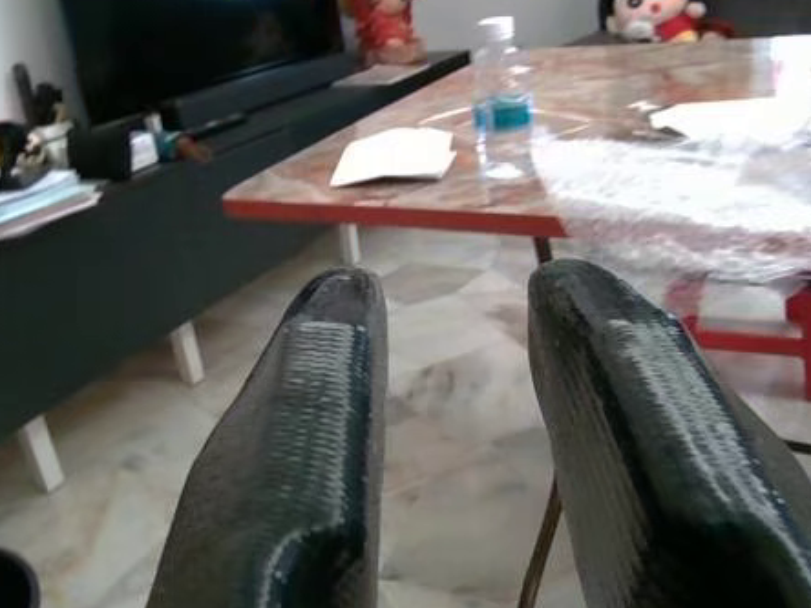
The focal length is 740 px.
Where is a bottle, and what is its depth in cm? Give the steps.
Location: (501, 99)
Edges: (502, 17), (502, 179)
Apparent span = 179 - 17 = 162 px
Real span ≈ 13.9 cm
Depth = focal length * real span / apparent span = 740 * 13.9 / 162 = 63.5 cm
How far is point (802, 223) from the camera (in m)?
0.478
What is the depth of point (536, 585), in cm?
97.8
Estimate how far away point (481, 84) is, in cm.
64.7
